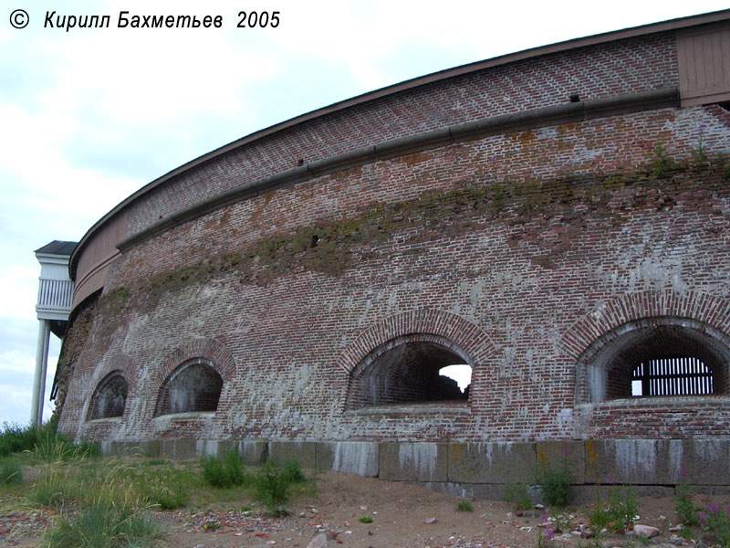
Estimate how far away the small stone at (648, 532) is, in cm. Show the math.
Edge pixels: (632, 529), (660, 534)
Real size: about 26.8 cm
Size in the image = sqrt((660 - 632)^2 + (534 - 529)^2) = 28 px
Focal length: about 750 px
Distance = focal length * real size / size in the image = 750 * 26.8 / 28 = 717.9 cm
